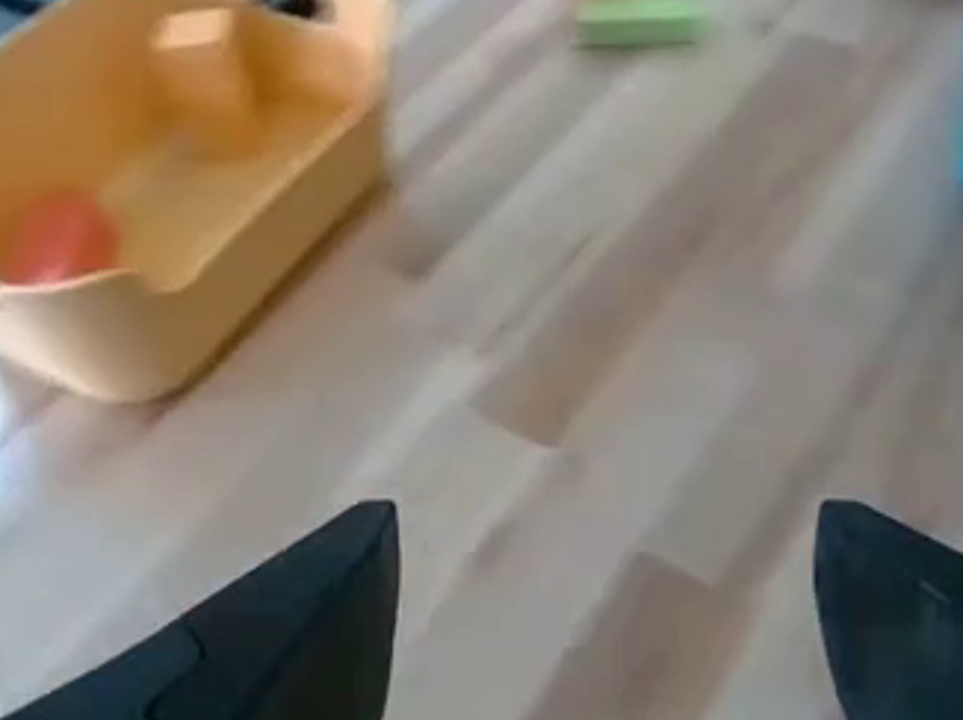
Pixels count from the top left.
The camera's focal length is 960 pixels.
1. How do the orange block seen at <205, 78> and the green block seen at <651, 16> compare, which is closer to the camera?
The orange block
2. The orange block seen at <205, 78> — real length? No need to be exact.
62 millimeters
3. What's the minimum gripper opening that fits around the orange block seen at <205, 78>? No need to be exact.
36 millimeters
